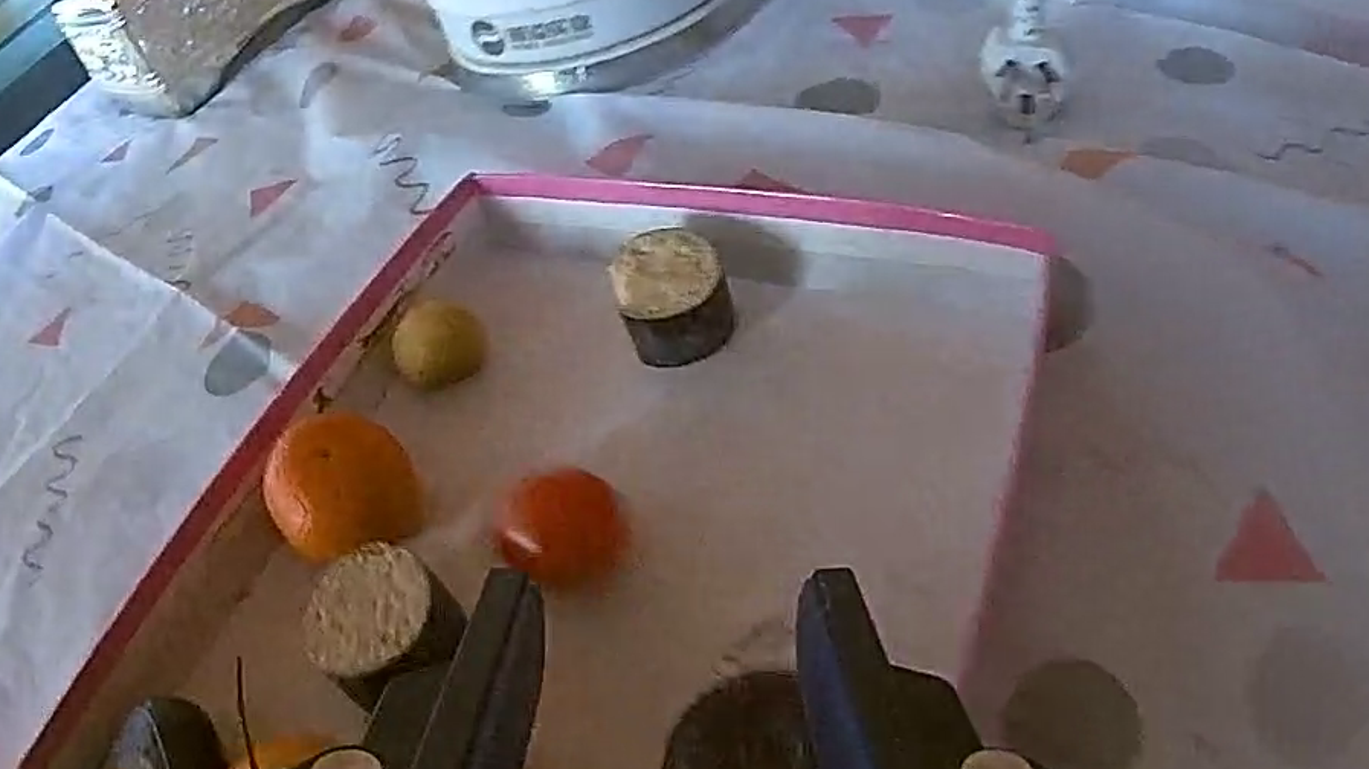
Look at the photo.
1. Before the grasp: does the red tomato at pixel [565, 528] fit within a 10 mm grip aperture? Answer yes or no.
no
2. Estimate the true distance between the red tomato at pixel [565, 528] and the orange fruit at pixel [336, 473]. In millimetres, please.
approx. 59 mm
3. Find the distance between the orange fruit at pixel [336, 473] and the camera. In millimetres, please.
approx. 217 mm
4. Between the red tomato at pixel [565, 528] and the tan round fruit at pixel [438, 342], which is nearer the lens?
the red tomato
